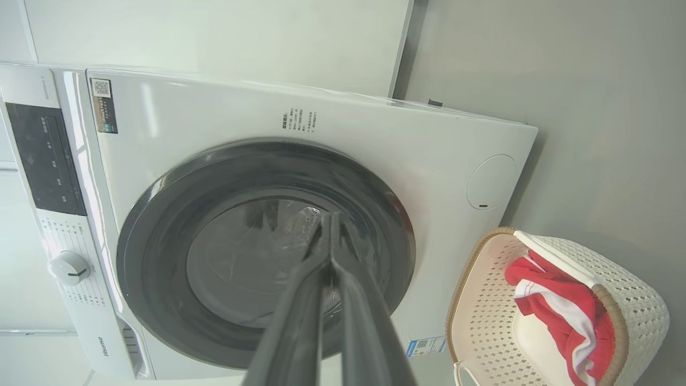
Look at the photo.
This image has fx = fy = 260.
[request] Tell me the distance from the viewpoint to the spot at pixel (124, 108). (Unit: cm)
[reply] 34.5 centimeters
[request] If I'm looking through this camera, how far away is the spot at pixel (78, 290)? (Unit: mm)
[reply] 482 millimeters
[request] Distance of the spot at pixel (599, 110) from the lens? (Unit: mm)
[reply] 402 millimeters
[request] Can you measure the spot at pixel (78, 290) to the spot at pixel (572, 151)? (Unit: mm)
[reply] 932 millimeters
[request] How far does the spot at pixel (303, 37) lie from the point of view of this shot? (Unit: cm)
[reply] 90.4 centimeters
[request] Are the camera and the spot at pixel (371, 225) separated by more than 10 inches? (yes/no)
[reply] yes
